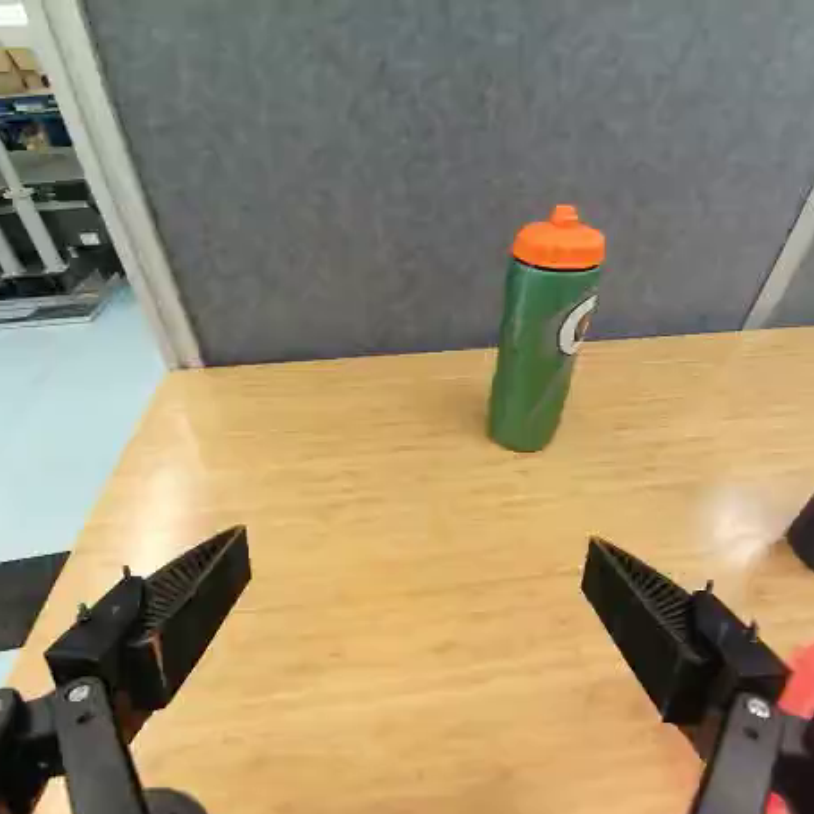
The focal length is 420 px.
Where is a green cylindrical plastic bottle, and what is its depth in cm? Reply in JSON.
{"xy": [535, 356], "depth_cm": 36.6}
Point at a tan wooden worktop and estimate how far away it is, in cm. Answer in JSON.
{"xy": [381, 643], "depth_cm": 29.6}
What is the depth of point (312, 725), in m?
0.258
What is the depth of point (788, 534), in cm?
36.4
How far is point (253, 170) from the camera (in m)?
0.446
